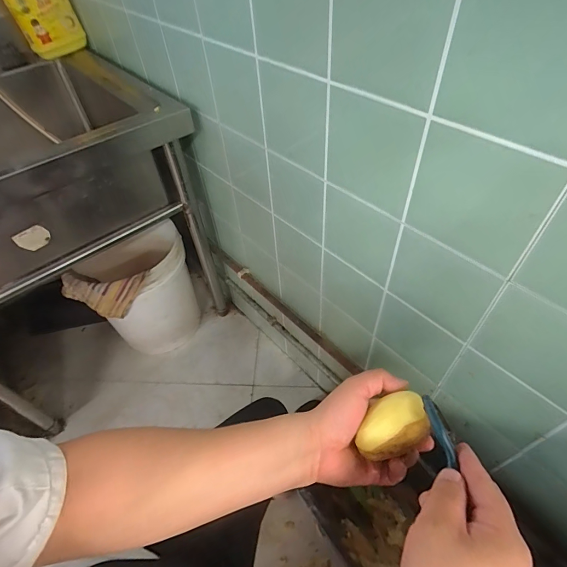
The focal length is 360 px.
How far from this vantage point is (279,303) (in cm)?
97.7

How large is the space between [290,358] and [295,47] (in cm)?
90.4

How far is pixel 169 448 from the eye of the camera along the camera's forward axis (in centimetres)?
31.8

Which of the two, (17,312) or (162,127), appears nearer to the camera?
(162,127)

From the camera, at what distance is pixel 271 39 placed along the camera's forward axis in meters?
0.775

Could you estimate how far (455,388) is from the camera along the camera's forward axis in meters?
0.632

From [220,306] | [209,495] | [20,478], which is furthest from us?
[220,306]

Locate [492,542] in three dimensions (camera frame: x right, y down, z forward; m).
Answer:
(0.130, 0.161, 0.221)

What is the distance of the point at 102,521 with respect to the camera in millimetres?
279

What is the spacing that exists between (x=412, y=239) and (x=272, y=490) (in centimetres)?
42.0

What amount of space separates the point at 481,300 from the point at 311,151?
647 mm

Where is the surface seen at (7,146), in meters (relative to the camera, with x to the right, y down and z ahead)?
(-0.767, -0.381, 0.990)

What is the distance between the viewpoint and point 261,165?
0.916 metres

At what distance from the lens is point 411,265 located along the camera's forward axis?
23.25 inches

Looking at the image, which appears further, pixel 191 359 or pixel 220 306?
pixel 220 306

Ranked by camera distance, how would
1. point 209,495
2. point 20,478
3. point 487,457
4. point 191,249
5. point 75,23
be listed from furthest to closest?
point 191,249
point 75,23
point 487,457
point 209,495
point 20,478

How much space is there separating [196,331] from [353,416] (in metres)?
1.034

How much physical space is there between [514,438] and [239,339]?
887 mm

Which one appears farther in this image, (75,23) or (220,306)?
(220,306)

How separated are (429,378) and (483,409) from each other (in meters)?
0.097

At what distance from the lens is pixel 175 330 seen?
1.179 m

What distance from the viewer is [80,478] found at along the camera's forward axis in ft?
0.961

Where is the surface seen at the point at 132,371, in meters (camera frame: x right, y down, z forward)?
(-0.528, 0.310, 1.246)
